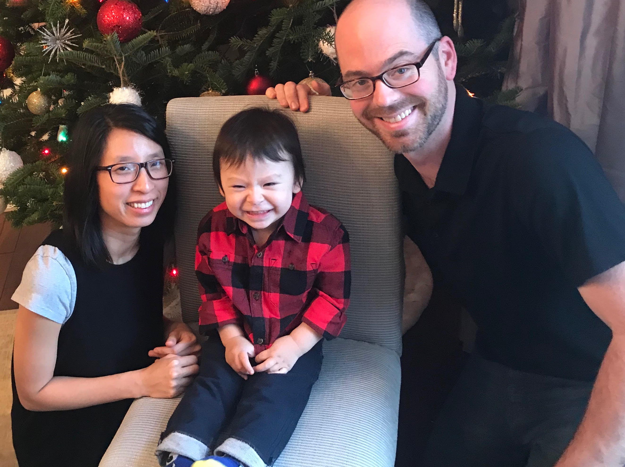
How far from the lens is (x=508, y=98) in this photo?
125 cm

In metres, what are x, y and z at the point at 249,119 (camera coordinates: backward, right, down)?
(-1.03, -0.14, -0.25)

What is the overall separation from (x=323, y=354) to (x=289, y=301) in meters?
0.21

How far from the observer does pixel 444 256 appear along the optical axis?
1.08 m

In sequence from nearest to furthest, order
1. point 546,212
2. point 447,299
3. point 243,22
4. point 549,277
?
1. point 546,212
2. point 549,277
3. point 243,22
4. point 447,299

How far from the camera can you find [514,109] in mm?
954

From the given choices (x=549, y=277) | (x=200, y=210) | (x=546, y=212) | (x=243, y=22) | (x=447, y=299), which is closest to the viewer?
(x=546, y=212)

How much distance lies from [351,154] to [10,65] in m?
1.21

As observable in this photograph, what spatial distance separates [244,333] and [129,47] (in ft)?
2.60

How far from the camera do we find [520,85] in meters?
1.29

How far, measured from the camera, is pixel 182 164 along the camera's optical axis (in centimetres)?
119

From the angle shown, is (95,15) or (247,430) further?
(95,15)

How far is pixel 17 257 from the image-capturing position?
2.38m

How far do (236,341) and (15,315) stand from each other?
1.48m

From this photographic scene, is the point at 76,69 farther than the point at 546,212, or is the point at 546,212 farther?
the point at 76,69

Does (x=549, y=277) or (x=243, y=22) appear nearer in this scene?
(x=549, y=277)

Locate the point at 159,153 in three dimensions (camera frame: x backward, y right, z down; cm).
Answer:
(-108, -36, -19)

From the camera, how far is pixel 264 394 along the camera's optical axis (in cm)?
95

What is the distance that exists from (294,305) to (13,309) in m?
1.66

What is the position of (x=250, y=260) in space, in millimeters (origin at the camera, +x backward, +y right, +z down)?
(-1072, -144, 62)

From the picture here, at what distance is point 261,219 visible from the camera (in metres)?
1.01

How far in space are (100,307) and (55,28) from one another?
0.79 m

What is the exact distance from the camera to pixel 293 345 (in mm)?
1029
